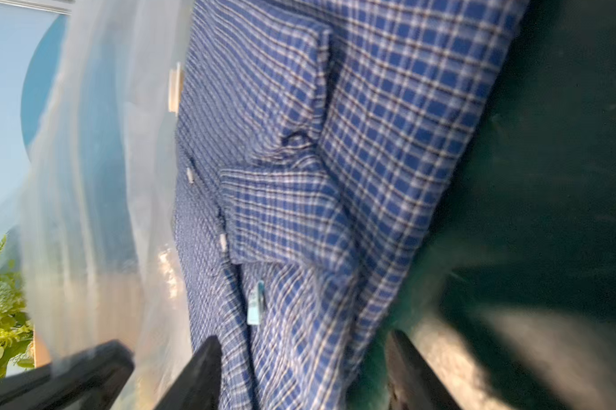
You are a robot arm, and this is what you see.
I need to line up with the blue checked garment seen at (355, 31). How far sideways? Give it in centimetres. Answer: 2.0 cm right
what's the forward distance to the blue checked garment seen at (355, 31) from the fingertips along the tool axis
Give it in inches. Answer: ~2.0 in
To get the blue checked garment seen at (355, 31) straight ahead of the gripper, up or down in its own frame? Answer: up
